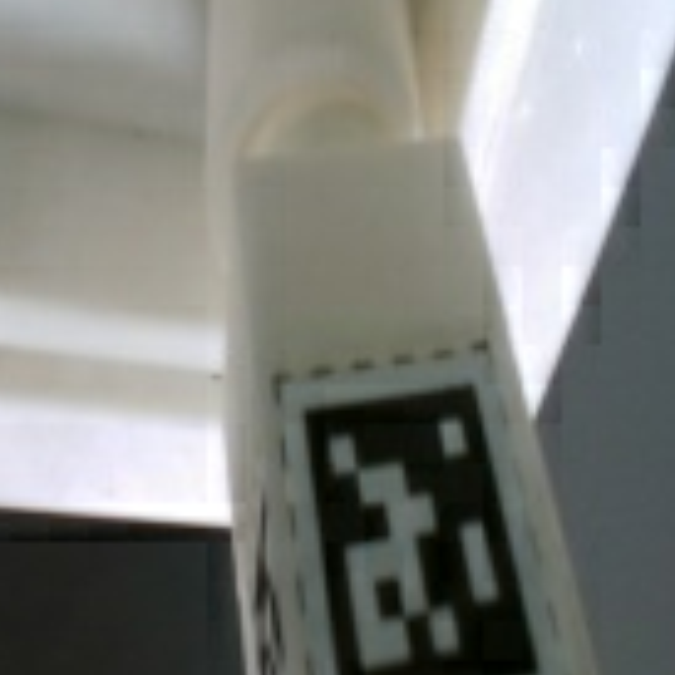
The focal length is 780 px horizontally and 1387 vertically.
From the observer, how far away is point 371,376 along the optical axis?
89 millimetres

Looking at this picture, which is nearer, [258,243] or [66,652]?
[258,243]

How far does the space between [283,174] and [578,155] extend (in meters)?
0.044

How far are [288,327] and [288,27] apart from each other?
0.031 m

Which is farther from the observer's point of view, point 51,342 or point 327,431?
point 51,342

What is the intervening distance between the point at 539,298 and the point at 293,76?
47 mm

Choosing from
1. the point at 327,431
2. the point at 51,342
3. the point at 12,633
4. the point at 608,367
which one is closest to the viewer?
the point at 327,431

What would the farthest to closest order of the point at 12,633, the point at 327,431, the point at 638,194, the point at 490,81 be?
the point at 12,633
the point at 638,194
the point at 490,81
the point at 327,431

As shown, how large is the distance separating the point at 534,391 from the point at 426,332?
0.171ft

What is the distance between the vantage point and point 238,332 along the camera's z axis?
0.315ft

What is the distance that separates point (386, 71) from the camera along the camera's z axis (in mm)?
110

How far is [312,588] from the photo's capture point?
0.259 feet

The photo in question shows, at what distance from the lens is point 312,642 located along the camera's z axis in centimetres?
7.7

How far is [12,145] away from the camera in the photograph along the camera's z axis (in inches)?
5.44

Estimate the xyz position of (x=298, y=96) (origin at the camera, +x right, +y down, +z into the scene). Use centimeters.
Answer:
(-0.5, -1.9, 10.7)

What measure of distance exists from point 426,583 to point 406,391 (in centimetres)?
1.4

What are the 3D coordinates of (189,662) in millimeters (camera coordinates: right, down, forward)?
(-46, 57, 237)

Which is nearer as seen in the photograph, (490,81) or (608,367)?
(490,81)

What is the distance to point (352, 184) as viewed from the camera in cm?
9.9

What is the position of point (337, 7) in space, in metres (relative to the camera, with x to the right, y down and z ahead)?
(0.000, -0.026, 0.111)

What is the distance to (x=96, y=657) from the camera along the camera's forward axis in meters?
0.232

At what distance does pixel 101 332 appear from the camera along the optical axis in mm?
129

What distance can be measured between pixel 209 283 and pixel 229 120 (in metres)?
0.029
